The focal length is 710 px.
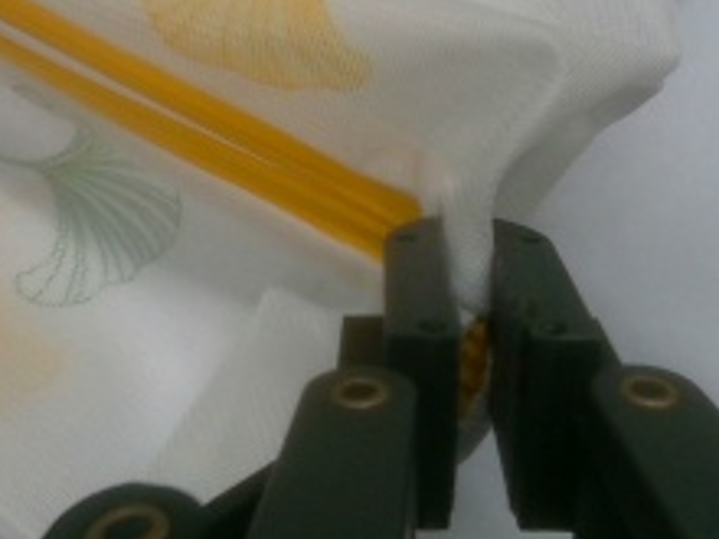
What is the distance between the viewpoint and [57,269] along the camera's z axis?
0.419 ft

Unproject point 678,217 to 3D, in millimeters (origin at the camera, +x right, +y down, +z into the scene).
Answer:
(78, -13, 169)

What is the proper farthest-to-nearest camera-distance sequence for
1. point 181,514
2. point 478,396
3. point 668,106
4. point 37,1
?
point 668,106 > point 37,1 > point 478,396 > point 181,514

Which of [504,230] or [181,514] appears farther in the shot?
[504,230]

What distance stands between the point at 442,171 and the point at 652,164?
0.295 feet

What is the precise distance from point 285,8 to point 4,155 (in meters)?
0.067

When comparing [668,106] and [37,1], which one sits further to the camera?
[668,106]

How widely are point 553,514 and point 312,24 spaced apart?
0.083 m

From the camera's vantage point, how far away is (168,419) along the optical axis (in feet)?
0.363

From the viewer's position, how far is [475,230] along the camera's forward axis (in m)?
0.099

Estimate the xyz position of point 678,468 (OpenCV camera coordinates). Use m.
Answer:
(0.026, 0.016, 0.058)

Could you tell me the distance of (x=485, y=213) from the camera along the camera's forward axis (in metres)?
0.102

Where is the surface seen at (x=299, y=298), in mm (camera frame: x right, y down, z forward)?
(-10, 5, 126)

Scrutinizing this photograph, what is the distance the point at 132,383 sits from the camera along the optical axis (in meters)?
0.115

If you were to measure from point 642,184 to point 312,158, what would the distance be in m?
0.090

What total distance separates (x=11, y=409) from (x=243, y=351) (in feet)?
0.113

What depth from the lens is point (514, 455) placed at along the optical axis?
0.078 meters

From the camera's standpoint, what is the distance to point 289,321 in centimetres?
12.3

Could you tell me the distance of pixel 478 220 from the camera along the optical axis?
0.330 feet

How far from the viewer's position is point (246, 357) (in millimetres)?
117

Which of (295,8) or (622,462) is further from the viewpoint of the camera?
(295,8)

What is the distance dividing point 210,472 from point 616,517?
0.058 meters

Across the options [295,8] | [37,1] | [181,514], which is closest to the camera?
[181,514]
